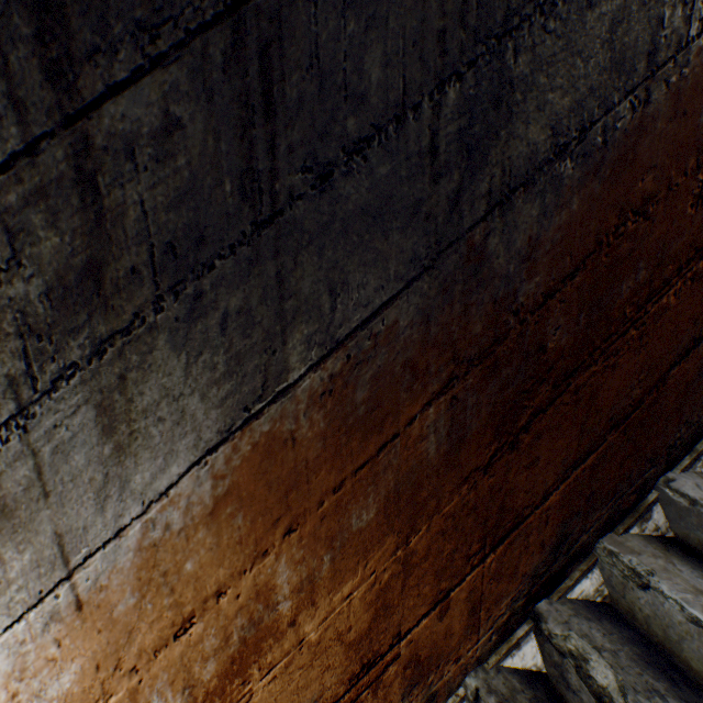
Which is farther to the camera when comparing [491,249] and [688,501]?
[688,501]

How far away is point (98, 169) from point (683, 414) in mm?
1717

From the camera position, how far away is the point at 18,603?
0.66 meters

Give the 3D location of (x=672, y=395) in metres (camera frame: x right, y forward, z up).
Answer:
(1.05, 1.14, -0.14)

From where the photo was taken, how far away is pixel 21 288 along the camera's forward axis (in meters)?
0.56

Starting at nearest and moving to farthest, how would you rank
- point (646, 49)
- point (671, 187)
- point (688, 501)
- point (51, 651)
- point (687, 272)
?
point (51, 651) → point (646, 49) → point (671, 187) → point (687, 272) → point (688, 501)

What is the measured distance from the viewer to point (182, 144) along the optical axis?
22.8 inches

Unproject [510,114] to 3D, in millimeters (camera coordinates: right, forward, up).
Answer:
(340, 754, 508)

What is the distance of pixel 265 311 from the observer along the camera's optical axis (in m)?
0.69

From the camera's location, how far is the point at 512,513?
103 centimetres

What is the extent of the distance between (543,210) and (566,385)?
477 millimetres

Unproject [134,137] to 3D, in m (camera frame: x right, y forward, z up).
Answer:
(-0.34, 0.55, 0.34)

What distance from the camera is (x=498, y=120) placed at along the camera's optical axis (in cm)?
75

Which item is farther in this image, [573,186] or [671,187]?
[671,187]

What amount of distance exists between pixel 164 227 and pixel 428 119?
1.80 feet

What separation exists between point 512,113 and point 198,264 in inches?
28.6

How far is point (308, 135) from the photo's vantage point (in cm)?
64

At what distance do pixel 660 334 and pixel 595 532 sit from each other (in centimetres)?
68

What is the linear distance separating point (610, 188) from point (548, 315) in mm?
346

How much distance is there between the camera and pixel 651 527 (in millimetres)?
1193

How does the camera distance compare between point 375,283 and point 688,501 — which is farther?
point 688,501

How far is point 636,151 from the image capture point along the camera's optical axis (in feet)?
2.89

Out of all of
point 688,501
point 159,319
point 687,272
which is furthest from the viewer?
point 688,501
